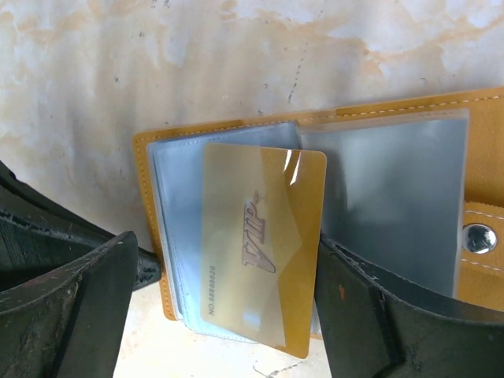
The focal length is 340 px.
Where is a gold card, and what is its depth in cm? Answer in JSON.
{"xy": [262, 180], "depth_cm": 13.5}
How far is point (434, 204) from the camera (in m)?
0.116
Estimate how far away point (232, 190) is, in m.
0.143
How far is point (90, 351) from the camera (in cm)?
9.7
